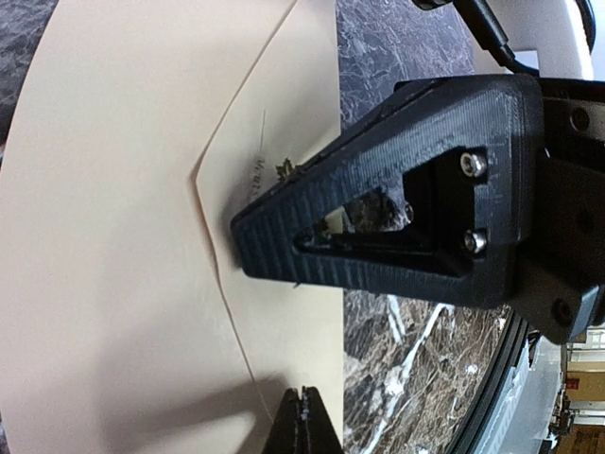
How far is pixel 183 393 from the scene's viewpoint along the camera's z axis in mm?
75

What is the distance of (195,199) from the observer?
0.275ft

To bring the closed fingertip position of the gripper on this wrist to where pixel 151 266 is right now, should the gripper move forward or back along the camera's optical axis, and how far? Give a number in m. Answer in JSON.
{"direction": "back", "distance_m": 0.018}

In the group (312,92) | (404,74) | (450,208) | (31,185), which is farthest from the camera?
(404,74)

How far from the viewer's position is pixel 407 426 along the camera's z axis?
137 millimetres

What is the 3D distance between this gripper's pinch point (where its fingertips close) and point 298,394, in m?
0.004

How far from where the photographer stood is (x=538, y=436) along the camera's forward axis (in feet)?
1.318

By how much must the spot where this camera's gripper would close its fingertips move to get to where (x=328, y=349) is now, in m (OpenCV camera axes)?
(0.009, -0.012, 0.015)

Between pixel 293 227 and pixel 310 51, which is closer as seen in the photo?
pixel 293 227

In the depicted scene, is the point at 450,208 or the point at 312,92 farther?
the point at 312,92

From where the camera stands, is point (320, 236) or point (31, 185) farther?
point (320, 236)

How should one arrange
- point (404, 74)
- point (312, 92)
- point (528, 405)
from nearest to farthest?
1. point (312, 92)
2. point (404, 74)
3. point (528, 405)

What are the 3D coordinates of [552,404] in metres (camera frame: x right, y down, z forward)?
(0.592, 0.402, 0.501)

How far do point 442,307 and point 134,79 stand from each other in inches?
7.02

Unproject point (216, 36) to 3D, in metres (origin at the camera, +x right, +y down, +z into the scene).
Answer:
(-0.026, -0.064, 0.093)

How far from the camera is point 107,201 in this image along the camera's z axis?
0.227 ft

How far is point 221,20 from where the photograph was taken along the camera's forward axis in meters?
0.095

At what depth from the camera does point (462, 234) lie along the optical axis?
78 millimetres

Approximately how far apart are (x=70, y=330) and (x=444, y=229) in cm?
10.2

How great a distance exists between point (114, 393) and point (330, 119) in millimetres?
118

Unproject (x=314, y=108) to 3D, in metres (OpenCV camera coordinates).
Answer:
(0.008, -0.046, 0.118)

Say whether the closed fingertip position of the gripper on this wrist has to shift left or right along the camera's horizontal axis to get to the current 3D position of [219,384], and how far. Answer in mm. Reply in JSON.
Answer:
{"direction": "left", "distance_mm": 23}

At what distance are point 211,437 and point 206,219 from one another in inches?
2.44

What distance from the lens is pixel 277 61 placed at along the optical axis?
4.29 inches

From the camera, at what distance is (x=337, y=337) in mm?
111

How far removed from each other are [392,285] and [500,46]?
0.076 m
